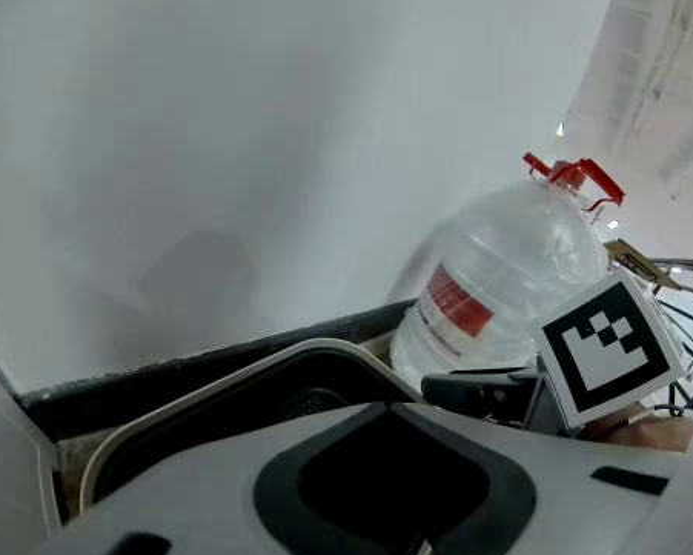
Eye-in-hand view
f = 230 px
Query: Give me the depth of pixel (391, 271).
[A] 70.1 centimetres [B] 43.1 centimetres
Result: [B]
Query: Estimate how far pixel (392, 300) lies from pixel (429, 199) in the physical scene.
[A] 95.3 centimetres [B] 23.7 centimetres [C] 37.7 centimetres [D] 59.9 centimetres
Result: [B]
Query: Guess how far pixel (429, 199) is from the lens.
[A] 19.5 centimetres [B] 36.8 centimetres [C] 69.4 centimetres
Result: [B]
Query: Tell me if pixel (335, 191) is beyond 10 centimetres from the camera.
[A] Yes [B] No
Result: [A]
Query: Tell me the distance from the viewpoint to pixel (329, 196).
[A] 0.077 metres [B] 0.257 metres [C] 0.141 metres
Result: [B]
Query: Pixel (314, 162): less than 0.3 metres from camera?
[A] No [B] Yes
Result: [B]
